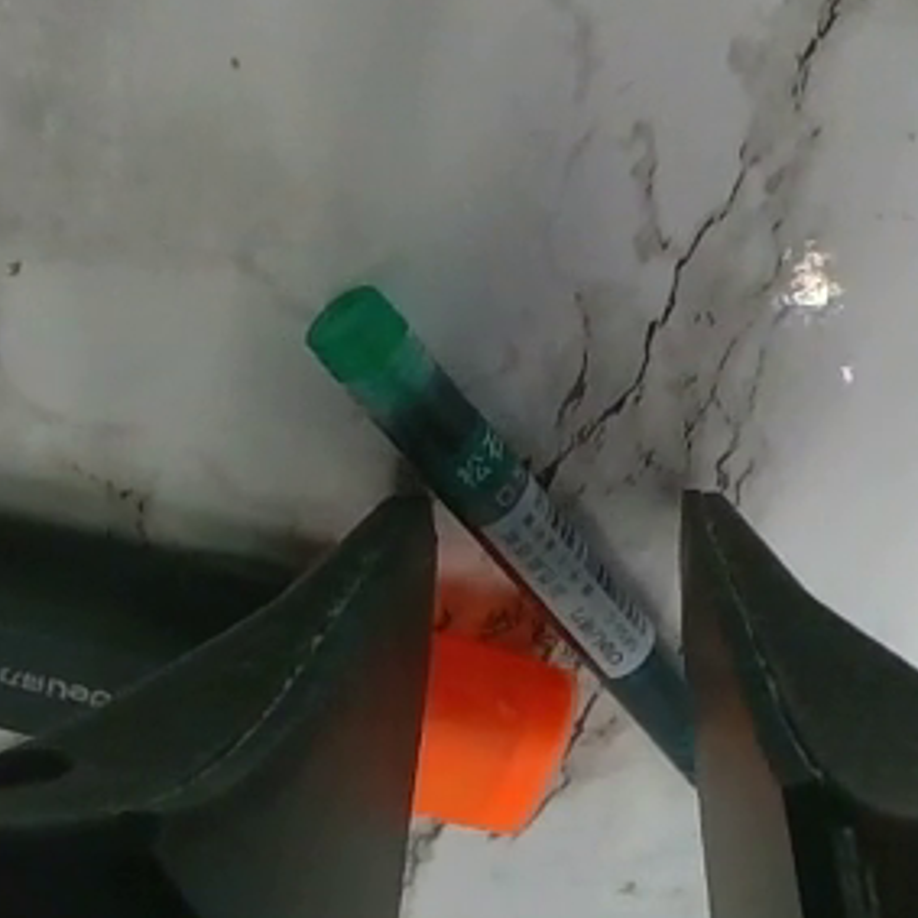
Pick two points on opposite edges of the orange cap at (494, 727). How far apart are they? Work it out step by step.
Real span ≈ 2.3 cm
Opposite edges: (480, 829), (505, 652)
Span in the image = √((505 − 480)² + (829 − 652)²) = 179 px
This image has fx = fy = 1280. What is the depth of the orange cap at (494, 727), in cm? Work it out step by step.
Distance = focal length × real span / span in the image = 1280 × 2.3 / 179 = 16.4 cm
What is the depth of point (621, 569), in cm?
16.0
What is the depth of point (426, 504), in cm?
14.0
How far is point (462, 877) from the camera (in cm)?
19.0
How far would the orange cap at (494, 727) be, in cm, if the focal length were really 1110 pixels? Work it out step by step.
Distance = focal length × real span / span in the image = 1110 × 2.3 / 179 = 14.3 cm
